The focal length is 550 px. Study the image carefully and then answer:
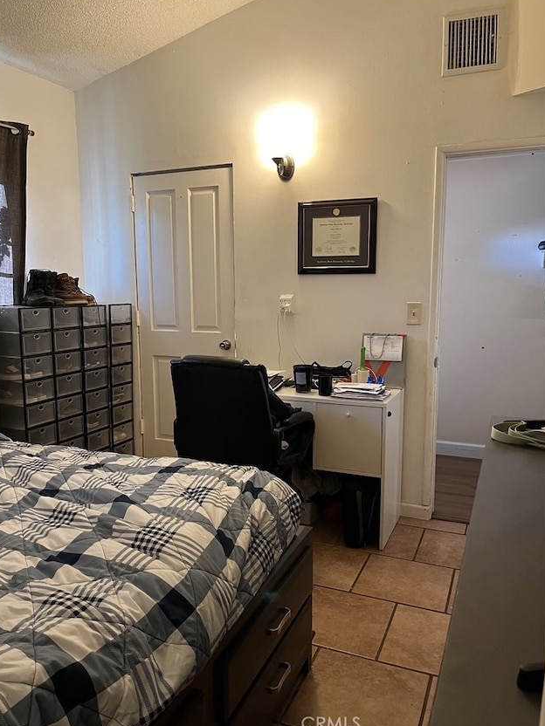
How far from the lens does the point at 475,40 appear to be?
275cm

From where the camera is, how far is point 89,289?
380cm

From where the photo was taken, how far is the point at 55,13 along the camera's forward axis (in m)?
2.82

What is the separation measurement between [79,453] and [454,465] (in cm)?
303

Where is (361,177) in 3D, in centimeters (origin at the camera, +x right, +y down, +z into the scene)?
(49, -103, 306)

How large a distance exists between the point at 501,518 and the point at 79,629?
86 cm

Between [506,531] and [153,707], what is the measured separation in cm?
75

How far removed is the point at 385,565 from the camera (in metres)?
2.67

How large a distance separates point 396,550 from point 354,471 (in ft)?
1.49

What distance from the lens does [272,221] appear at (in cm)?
328

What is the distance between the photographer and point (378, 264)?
121 inches

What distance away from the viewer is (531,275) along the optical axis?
13.0ft

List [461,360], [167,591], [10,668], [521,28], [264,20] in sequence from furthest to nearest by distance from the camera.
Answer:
[461,360], [264,20], [521,28], [167,591], [10,668]

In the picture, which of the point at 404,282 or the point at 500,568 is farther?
the point at 404,282

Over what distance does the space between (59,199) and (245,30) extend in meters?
1.53

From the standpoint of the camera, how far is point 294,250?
3255 millimetres

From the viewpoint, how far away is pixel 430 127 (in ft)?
9.49

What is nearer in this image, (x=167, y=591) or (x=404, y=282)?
(x=167, y=591)

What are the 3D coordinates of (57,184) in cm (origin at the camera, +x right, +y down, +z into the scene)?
(-137, -114, 351)

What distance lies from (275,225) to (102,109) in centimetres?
142

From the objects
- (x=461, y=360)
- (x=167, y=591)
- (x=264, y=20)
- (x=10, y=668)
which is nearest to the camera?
(x=10, y=668)

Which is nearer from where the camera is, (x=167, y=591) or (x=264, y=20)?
(x=167, y=591)

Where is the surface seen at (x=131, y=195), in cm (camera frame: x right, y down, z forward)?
(-93, -110, 362)
